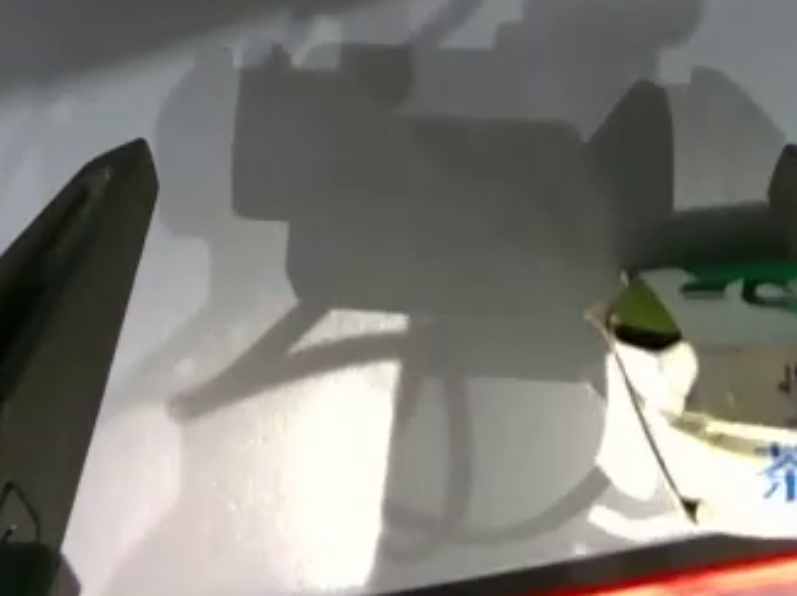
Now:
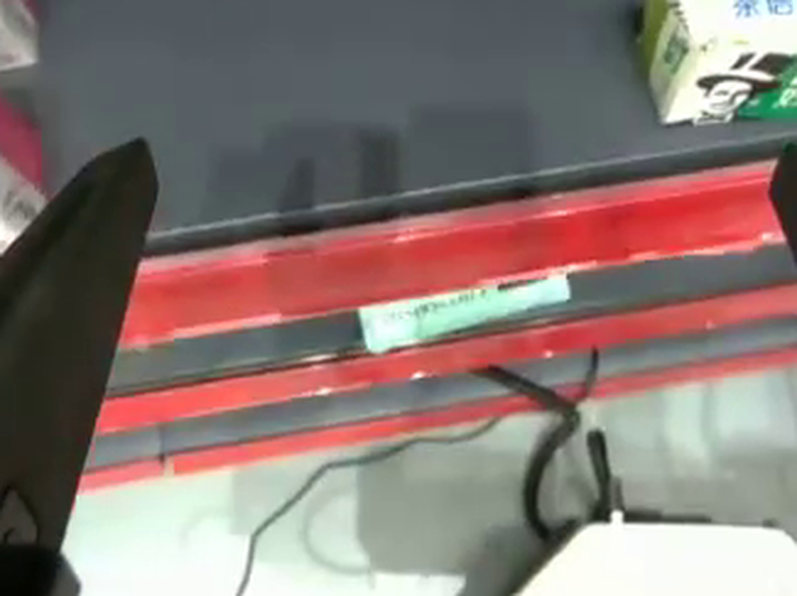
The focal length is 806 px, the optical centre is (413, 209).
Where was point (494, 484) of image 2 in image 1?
hidden
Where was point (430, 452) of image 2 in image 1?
hidden
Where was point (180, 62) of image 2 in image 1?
out of view
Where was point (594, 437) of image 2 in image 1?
hidden
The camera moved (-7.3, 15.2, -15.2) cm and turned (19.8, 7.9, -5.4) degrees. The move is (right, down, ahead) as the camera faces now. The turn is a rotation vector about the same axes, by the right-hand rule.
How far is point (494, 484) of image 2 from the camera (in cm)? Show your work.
Same point in image 1: hidden, so can't triangulate
Depth by eye ≈ 114.5 cm
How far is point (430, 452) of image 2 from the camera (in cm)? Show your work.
Same point in image 1: hidden, so can't triangulate
Depth by eye ≈ 114.4 cm
